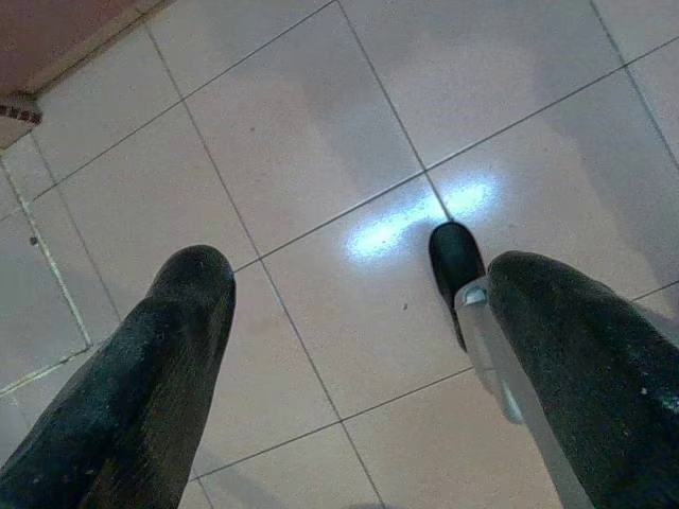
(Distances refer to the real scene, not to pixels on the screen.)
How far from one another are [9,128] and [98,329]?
37.9cm

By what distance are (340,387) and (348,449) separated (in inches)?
4.01

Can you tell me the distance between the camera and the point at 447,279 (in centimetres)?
60.9

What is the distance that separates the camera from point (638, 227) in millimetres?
576

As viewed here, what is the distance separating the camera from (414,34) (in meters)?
0.616

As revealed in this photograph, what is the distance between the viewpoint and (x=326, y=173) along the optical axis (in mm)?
657

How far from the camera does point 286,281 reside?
2.234ft

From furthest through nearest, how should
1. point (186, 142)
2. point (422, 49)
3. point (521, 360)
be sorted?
1. point (186, 142)
2. point (422, 49)
3. point (521, 360)

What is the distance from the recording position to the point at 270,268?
68.5 cm

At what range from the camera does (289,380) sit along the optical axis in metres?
0.692

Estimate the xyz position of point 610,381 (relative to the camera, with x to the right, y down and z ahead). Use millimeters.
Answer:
(39, 19, 62)

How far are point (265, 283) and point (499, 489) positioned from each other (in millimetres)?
477

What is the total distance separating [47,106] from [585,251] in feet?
3.005

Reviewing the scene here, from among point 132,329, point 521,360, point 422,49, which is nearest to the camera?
point 132,329

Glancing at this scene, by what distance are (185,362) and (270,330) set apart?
640mm

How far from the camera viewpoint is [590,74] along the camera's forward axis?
0.575 m

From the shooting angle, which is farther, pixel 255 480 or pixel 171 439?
pixel 255 480

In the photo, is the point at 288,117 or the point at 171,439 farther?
the point at 288,117

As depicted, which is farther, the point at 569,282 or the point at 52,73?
the point at 52,73

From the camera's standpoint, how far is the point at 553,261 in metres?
0.089

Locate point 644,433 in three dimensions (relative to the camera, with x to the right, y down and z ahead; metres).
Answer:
(0.040, 0.024, 0.056)

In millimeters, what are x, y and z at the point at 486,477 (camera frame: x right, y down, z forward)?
(215, 344, 641)

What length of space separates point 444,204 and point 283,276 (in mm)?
272
